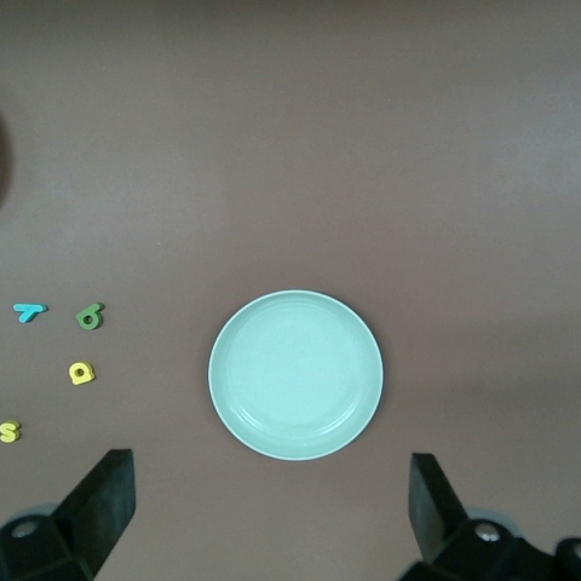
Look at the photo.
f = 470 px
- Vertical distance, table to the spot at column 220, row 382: 1.8 centimetres.
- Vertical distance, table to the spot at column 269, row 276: 0.0 centimetres.
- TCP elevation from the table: 38.9 centimetres.
